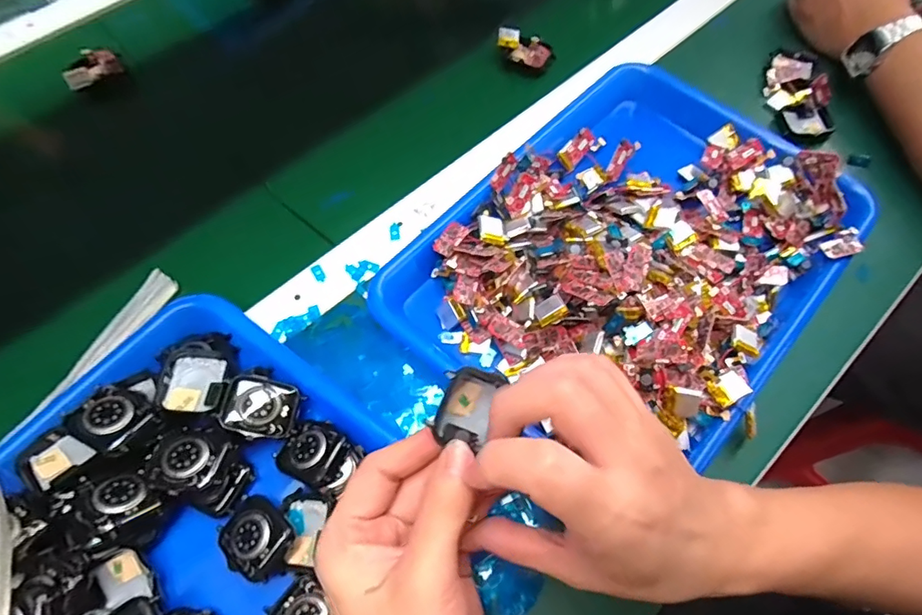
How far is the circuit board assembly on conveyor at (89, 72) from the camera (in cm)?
45.4
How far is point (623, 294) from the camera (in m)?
0.33
